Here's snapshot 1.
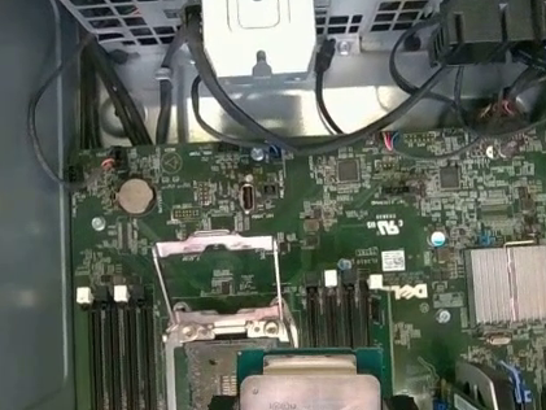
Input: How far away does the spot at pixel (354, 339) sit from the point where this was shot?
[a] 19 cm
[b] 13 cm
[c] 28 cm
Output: [c]
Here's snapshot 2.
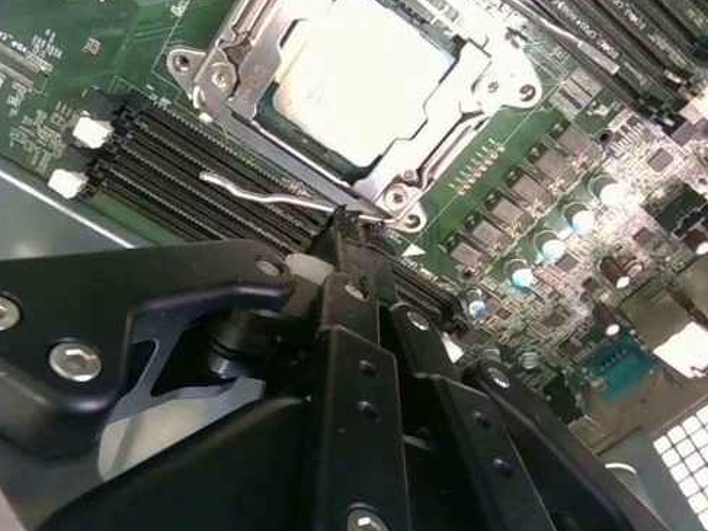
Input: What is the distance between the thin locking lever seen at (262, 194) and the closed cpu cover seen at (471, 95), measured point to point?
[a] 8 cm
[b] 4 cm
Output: [a]
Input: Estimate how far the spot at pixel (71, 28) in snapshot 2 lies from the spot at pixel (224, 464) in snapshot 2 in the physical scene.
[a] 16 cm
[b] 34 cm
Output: [a]
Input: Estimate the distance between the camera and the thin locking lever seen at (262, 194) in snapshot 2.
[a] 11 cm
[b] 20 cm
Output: [b]
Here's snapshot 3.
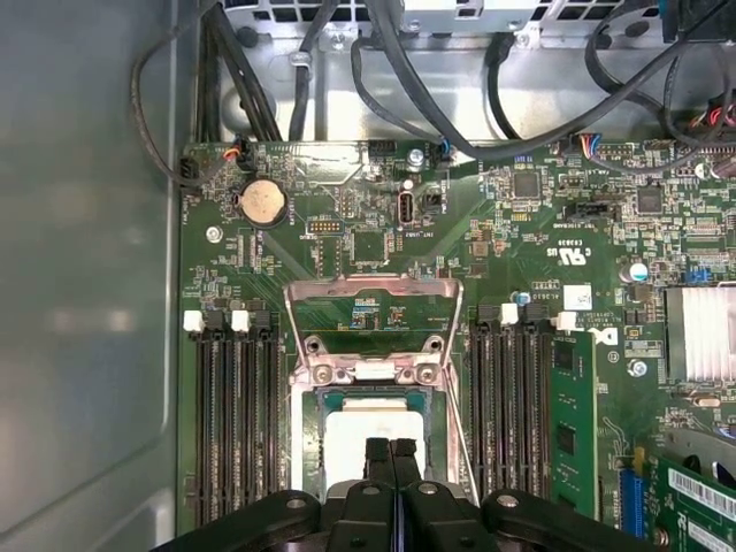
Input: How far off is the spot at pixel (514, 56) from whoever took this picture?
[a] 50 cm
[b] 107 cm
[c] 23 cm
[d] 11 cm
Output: [c]
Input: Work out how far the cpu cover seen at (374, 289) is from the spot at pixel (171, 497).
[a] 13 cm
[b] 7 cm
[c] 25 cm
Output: [a]
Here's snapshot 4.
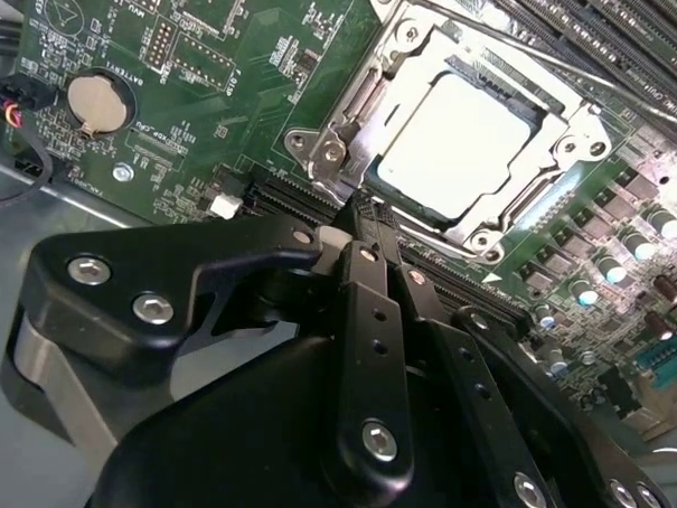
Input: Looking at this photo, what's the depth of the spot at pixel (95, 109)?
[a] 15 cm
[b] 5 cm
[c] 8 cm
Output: [a]
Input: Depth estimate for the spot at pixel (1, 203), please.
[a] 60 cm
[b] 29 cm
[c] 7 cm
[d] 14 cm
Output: [d]
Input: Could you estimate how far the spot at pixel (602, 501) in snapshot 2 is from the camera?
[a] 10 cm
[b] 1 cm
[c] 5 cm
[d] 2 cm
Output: [a]
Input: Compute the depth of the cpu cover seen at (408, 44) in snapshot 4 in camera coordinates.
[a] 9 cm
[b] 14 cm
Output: [b]
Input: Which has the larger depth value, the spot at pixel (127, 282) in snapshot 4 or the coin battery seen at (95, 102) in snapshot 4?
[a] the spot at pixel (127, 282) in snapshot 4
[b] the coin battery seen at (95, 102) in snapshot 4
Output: [b]
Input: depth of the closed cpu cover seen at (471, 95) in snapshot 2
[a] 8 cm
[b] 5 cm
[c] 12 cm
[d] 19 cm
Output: [d]
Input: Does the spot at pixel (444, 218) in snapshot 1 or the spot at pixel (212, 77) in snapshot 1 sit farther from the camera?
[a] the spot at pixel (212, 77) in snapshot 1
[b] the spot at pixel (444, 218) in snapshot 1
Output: [b]
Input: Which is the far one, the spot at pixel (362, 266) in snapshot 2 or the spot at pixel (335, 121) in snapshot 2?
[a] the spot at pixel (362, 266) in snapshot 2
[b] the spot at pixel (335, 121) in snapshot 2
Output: [b]
